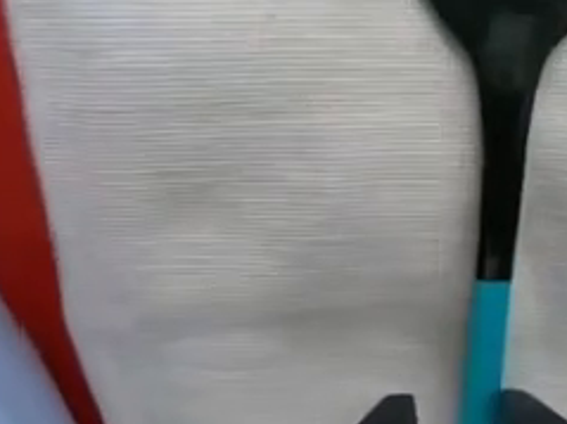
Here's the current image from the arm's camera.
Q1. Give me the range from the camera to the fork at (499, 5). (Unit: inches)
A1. 3.5 inches

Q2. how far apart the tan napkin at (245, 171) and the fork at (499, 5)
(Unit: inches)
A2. 1.5 inches

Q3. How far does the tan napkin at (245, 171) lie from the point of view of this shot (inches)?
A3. 4.0 inches

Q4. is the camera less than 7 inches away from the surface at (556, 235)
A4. yes

